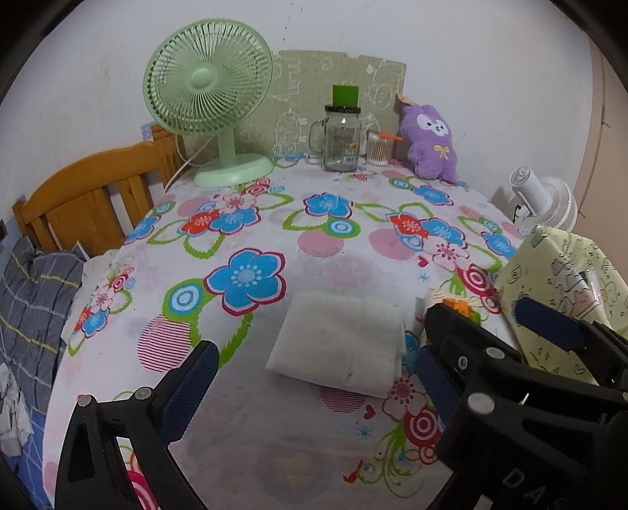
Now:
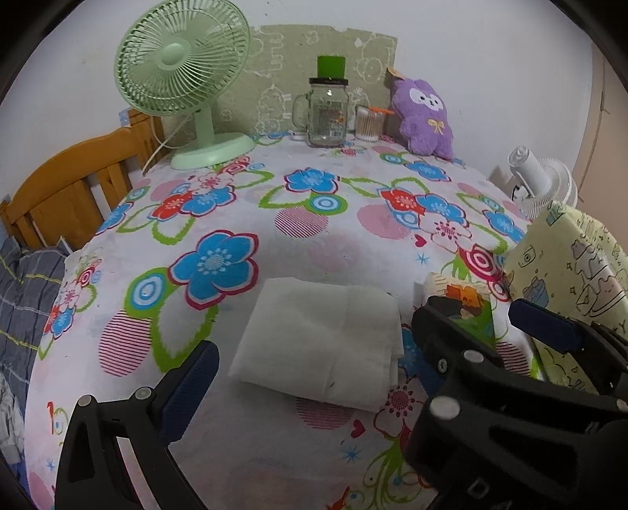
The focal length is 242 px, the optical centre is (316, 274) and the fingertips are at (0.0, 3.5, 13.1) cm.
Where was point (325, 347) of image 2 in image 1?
[344, 346]
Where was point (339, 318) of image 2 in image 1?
[355, 324]
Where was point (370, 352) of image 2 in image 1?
[380, 350]
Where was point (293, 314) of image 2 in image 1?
[318, 320]
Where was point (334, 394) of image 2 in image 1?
[351, 383]
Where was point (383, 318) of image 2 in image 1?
[390, 325]
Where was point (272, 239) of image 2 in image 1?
[296, 258]
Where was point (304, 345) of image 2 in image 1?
[327, 344]
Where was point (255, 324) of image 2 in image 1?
[287, 328]
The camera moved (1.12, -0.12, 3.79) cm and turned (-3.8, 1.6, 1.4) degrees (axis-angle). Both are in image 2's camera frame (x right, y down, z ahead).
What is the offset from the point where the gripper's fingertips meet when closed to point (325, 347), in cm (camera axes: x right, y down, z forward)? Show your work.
Match in image 1: (344, 346)
Lens distortion: too large to triangulate
Estimated depth ≈ 11.8 cm
Right of the camera = (x - centre x) * depth / focal length = (325 - 316) * 11.8 / 242 = 0.4 cm
Down from the camera = (y - centre y) * depth / focal length = (347 - 274) * 11.8 / 242 = 3.6 cm
From the fingertips = (right, down, depth) - fingertips = (0.4, 3.6, 11.8) - (0.0, 3.5, 13.1) = (0.4, 0.1, -1.3) cm
Would the fingertips close on that exact spot? yes
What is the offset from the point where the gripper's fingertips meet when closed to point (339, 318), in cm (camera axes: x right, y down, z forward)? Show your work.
Match in image 1: (355, 324)
Lens distortion: too large to triangulate
Estimated depth ≈ 12.7 cm
Right of the camera = (x - centre x) * depth / focal length = (339 - 316) * 12.7 / 242 = 1.2 cm
Down from the camera = (y - centre y) * depth / focal length = (318 - 274) * 12.7 / 242 = 2.3 cm
From the fingertips = (right, down, depth) - fingertips = (1.2, 2.3, 12.7) - (0.0, 3.5, 13.1) = (1.2, -1.2, -0.4) cm
Would the fingertips close on that exact spot? maybe
